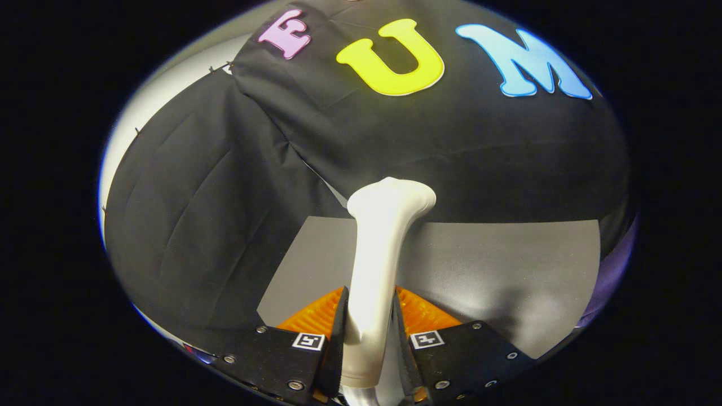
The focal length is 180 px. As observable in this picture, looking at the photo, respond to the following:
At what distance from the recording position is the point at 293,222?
850mm

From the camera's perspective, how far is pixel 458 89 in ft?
1.139

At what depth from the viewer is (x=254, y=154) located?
2.228 ft

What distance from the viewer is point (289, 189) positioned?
0.808 meters

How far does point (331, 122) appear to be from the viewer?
0.608 meters

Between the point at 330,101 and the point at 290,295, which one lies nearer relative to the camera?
the point at 290,295

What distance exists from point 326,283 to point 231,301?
90.0 cm

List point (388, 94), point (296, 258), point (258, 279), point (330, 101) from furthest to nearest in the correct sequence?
1. point (258, 279)
2. point (330, 101)
3. point (388, 94)
4. point (296, 258)

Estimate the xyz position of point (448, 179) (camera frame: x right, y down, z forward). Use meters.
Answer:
(0.292, -0.125, 0.599)

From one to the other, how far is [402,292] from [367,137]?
612 mm

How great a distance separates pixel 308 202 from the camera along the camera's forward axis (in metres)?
0.866

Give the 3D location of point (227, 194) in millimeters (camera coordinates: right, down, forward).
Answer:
(-604, -78, 636)

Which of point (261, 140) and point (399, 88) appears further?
point (261, 140)

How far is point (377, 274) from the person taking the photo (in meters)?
0.124

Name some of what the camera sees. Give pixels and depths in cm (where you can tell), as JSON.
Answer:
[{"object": "pale panel", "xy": [169, 84]}, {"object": "white garment steamer", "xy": [377, 265]}, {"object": "black cloth wall", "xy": [395, 129], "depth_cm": 55.0}, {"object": "grey worktop", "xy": [507, 265], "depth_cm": 13.8}]

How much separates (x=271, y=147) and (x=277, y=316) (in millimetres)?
761

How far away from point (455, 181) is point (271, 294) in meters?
0.679

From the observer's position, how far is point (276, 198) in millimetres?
785
